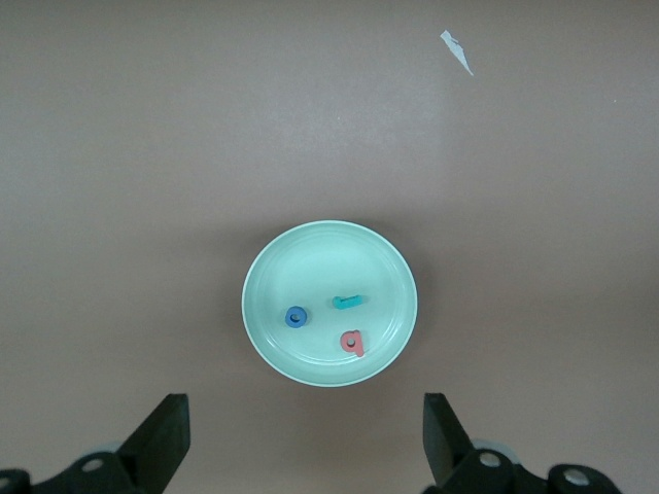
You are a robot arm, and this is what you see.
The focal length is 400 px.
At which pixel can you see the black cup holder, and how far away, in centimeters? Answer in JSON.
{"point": null, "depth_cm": null}
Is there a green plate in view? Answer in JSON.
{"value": true}
